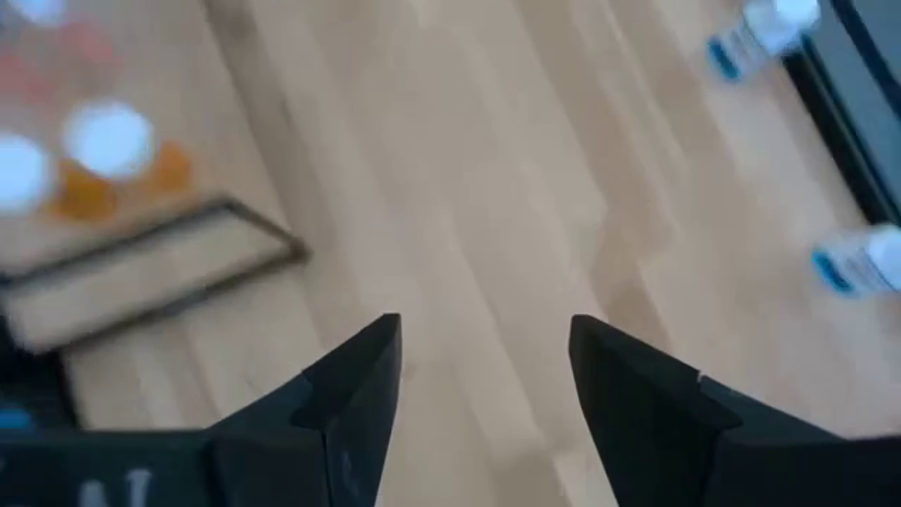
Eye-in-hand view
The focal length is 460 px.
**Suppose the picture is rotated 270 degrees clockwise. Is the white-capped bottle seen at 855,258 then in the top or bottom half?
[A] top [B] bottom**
A

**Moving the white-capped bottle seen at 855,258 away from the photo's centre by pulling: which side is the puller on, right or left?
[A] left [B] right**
B

